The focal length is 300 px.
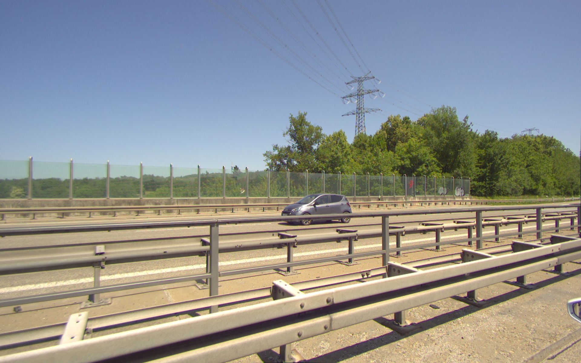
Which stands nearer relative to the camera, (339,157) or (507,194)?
(339,157)

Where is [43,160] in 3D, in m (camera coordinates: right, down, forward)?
(-15.37, -1.35, 18.40)

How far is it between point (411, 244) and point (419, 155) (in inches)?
1436

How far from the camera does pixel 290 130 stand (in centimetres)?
5611

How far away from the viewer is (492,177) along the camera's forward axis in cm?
5132

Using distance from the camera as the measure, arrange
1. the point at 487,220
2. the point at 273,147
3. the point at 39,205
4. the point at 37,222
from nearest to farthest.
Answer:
the point at 487,220 → the point at 37,222 → the point at 39,205 → the point at 273,147

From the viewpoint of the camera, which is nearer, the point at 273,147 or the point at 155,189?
the point at 155,189

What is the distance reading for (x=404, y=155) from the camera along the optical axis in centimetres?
4154

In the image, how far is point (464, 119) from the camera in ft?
142

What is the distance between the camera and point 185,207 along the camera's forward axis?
73.7 ft

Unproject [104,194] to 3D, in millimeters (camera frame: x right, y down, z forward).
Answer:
(-12565, 697, 19937)

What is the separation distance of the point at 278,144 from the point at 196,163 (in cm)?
3136

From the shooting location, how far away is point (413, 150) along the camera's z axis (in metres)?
42.1

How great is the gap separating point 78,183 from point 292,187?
65.5 feet

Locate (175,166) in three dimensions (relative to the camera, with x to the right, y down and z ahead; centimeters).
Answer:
(-875, -121, 2234)

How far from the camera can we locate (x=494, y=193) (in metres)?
52.4

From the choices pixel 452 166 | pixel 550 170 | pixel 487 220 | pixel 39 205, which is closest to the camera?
pixel 487 220

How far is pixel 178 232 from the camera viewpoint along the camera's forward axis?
432 inches

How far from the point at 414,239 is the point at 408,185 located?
3659cm

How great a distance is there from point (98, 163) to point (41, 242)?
1254 centimetres

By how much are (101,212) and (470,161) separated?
51801mm

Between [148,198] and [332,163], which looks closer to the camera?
[148,198]

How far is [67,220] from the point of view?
16474 mm
